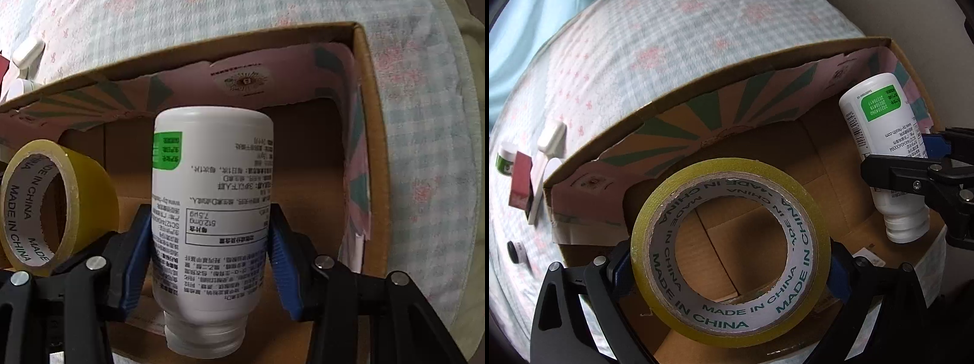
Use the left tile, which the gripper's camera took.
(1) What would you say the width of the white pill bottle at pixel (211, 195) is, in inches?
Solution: 1.8 in.
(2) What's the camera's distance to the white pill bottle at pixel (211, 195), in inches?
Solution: 3.5 in.
